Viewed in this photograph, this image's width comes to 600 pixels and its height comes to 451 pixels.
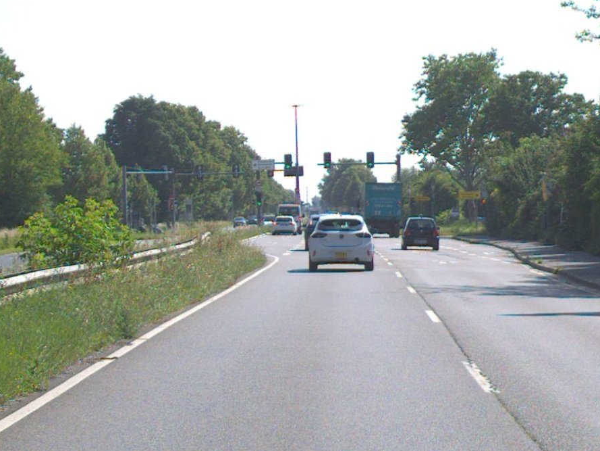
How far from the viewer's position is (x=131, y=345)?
25243mm

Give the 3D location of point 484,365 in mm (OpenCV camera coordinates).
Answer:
(1785, 1345, 22370)

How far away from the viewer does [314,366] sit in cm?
2232

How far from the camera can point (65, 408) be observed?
17.7m

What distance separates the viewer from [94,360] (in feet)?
73.3

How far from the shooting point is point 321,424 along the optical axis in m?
16.4

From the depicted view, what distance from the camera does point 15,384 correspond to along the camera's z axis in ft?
56.5

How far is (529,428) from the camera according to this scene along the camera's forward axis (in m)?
16.1

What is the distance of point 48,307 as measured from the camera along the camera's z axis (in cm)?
2390

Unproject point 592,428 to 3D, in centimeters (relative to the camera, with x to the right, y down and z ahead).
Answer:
(206, 141, 1620)

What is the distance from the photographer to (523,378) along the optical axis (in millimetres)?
20822
